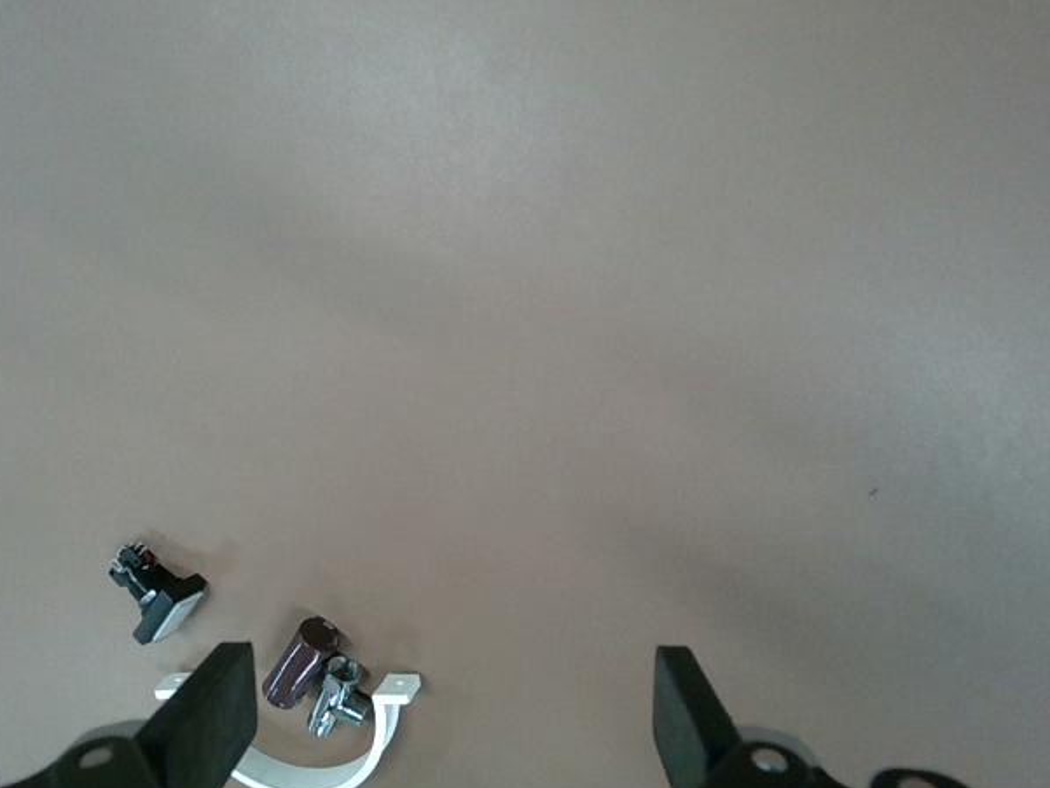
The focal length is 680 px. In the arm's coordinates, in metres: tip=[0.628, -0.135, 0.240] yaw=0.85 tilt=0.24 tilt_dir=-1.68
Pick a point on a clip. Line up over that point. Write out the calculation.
Clip: pixel (322, 785)
Going straight down, the gripper lands at: (559, 440)
Offset right in the image ≈ -0.171 m
Offset up in the image ≈ -0.259 m
Image right, in the arm's axes = (cos(yaw), sin(yaw)) = (cos(0.85), sin(0.85)) = (0.660, 0.751)
Image up, in the arm's axes = (-sin(yaw), cos(yaw)) = (-0.751, 0.660)
Move = offset right × image right + offset up × image up = -0.171 × (0.660, 0.751) + (-0.259) × (-0.751, 0.660) = (0.082, -0.299) m
Target = tip + move = (0.628, -0.135) + (0.082, -0.299) = (0.710, -0.434) m
Distance to move = √(0.082² + (-0.299)²) = 0.310 m
Lined up to begin with (within 0.02 m)? 0.310 ≥ 0.02, so no
